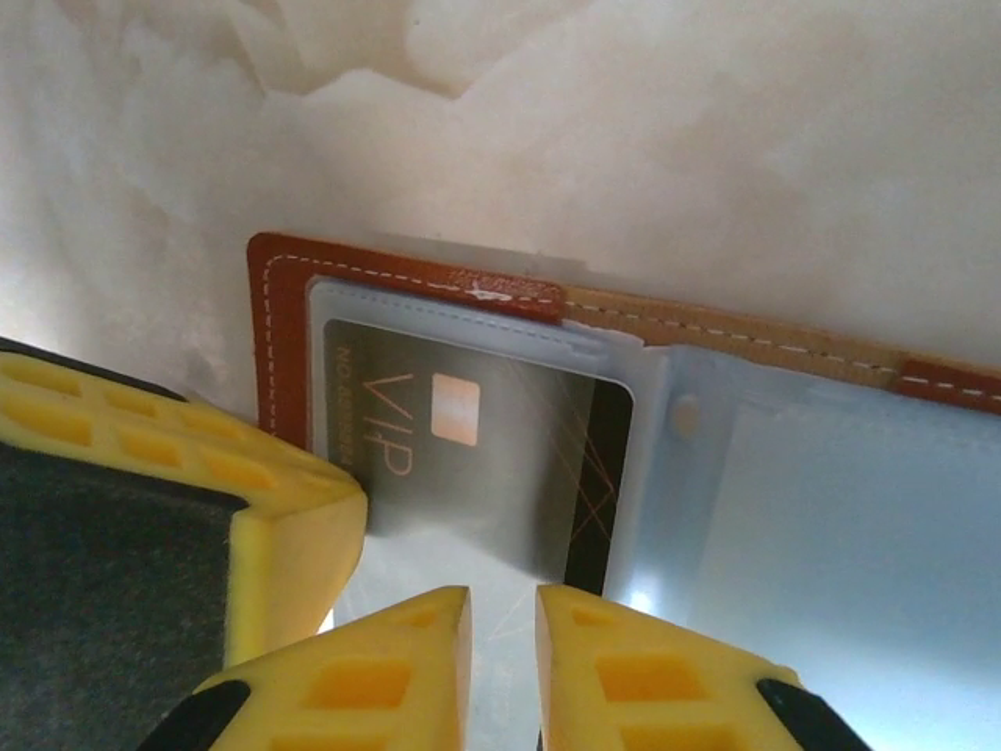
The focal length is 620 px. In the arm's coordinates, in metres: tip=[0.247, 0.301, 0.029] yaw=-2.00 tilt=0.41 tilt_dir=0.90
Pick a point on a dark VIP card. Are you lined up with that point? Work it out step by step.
Dark VIP card: pixel (495, 446)
Spot straight below the gripper: (529, 572)
Offset right in the picture ≈ -0.007 m
Offset up in the picture ≈ 0.022 m
Picture right, in the arm's axes = (cos(yaw), sin(yaw)) = (cos(-2.00), sin(-2.00)) = (-0.416, -0.909)
Picture up, in the arm's axes = (-sin(yaw), cos(yaw)) = (0.909, -0.416)
Move = offset right * picture right + offset up * picture up = -0.007 * (-0.416, -0.909) + 0.022 * (0.909, -0.416) = (0.023, -0.003) m
New position = tip + move = (0.247, 0.301) + (0.023, -0.003) = (0.270, 0.298) m
Distance to move = sqrt(0.023^2 + (-0.003)^2) = 0.023 m
Lined up (within 0.02 m)? 0.023 >= 0.02, so no
